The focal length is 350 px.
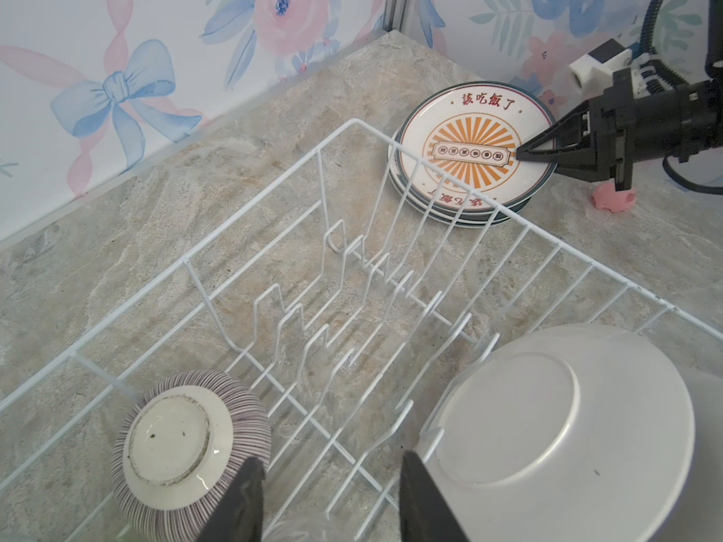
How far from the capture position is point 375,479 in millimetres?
292

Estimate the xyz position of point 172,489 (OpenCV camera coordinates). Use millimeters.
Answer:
(-117, 126, 206)

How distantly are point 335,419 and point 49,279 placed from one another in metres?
0.318

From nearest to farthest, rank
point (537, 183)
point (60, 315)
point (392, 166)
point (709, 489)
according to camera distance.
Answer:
1. point (709, 489)
2. point (60, 315)
3. point (537, 183)
4. point (392, 166)

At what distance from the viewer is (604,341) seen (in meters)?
0.232

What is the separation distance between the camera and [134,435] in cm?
20.6

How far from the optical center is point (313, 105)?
51.6 centimetres

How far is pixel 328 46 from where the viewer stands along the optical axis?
23.79 inches

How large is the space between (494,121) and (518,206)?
11.5cm

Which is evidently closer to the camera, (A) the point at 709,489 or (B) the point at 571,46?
(A) the point at 709,489

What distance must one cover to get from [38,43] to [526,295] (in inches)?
21.14

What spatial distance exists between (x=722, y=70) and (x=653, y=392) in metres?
0.306

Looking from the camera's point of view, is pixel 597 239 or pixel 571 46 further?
pixel 571 46

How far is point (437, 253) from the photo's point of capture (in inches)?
16.17

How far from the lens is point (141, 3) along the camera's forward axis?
35.3 cm

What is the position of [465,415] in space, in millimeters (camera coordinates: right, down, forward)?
(70, 93, 252)

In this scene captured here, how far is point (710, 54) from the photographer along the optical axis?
1.104ft

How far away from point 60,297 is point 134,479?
22.0 cm

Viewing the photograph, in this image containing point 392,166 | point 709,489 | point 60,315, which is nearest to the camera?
point 709,489

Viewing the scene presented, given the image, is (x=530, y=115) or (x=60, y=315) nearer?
(x=60, y=315)

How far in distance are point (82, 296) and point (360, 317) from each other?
11.05 inches

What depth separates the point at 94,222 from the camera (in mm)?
371

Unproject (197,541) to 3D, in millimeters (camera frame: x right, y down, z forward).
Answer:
(-31, 48, 64)
